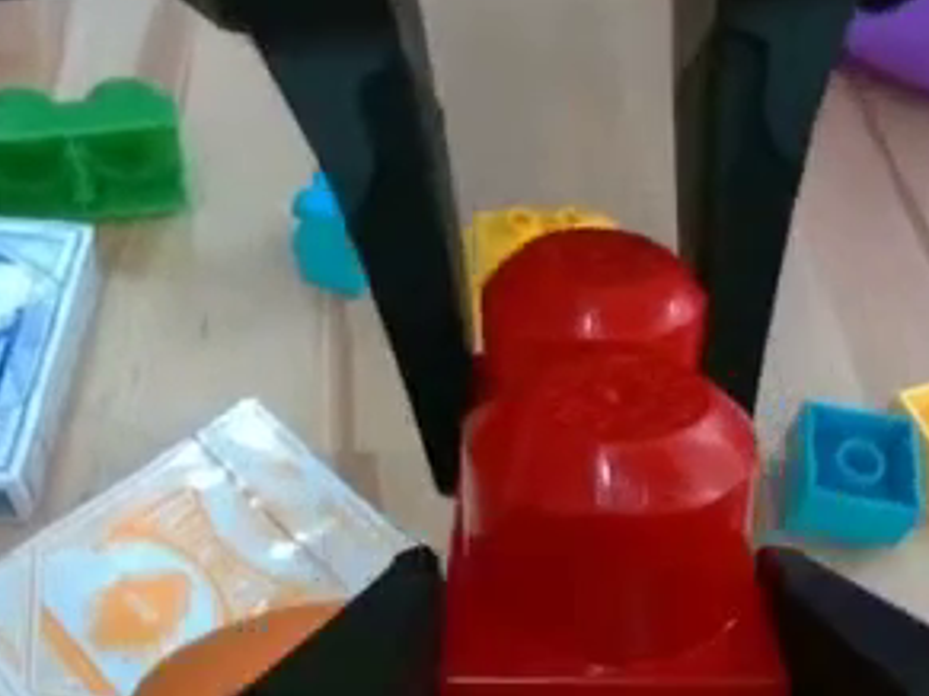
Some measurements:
Prompt: Please say whether the small blue brick located at (853,445) is narrow enough for gripper fingers that open to 8 cm. (yes/no)
Response: Yes.

Prompt: Would the small blue brick located at (853,445) need to be nudged right or left to be horizontally centred in the image?
Response: Left.

